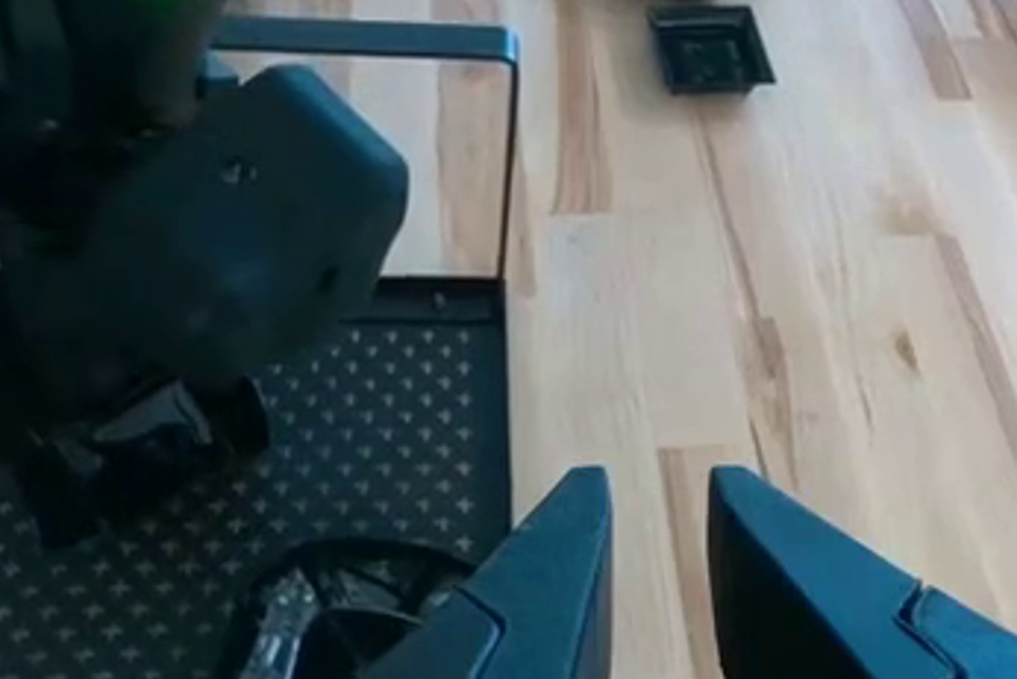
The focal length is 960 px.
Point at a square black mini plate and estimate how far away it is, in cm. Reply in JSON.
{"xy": [715, 63], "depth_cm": 52.8}
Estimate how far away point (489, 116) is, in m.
0.500
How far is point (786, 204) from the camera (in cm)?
49.2
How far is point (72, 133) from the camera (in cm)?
21.8
